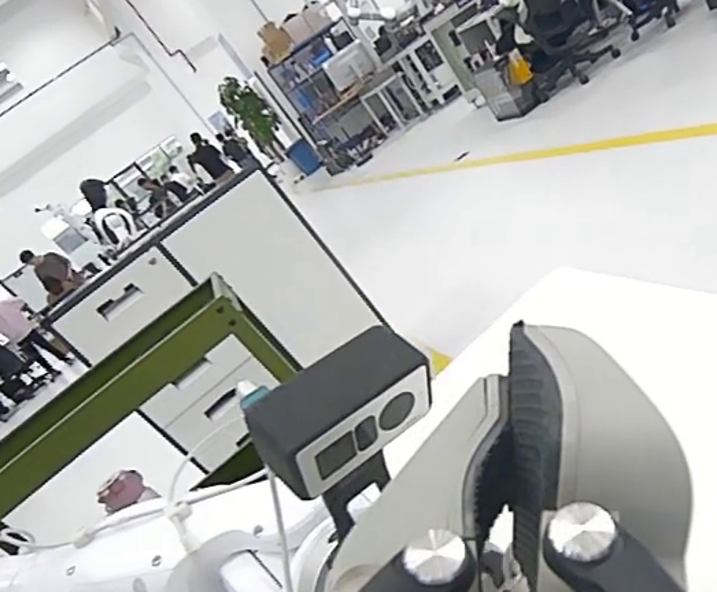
1. how far is it the surface at (476, 185) to the surface at (199, 95)
approx. 3.84 m
2. How far away from the viewer does the surface at (514, 122) sit?
approx. 5.01 m
3. How far is the surface at (189, 124) from the surface at (487, 247)?
approx. 4.76 m
